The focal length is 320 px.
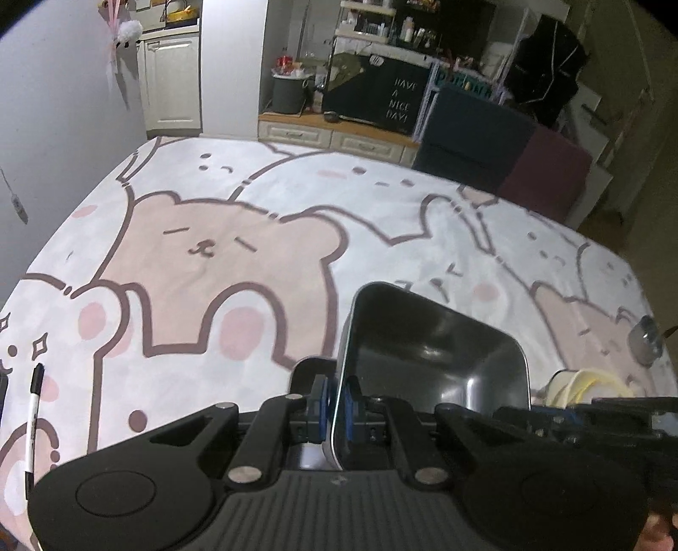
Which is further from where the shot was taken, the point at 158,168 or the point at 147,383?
the point at 158,168

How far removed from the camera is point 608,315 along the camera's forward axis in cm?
43.3

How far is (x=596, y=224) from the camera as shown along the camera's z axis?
6.537ft

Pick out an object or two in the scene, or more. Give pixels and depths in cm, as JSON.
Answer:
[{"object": "bedspread", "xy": [211, 254], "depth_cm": 35.6}]

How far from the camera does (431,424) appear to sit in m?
0.095

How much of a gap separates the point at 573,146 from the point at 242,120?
7.200 feet

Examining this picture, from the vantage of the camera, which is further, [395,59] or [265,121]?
[265,121]

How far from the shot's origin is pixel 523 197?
1.729m

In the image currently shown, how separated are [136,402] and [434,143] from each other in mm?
1210

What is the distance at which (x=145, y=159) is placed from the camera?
467 mm

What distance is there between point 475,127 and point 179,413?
3.974 feet

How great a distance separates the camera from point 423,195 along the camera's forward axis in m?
0.508

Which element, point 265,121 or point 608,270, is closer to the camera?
point 608,270

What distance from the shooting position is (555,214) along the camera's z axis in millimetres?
1823

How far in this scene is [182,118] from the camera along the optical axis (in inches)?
71.27

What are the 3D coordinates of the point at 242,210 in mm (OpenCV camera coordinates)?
(-134, -139, 413)

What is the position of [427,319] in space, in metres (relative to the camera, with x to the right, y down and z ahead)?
(0.056, 0.006, 0.194)

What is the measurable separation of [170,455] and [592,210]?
3.152 m
